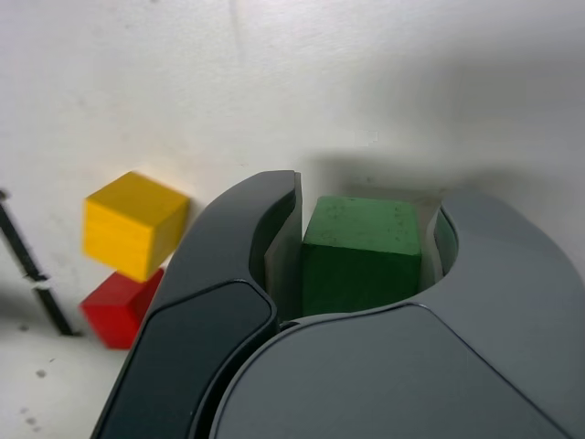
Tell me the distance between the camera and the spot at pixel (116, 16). 6.9 inches
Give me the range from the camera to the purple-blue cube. I can't tell, because I don't see any purple-blue cube.
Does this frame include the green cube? yes
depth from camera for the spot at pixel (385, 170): 7.2 inches
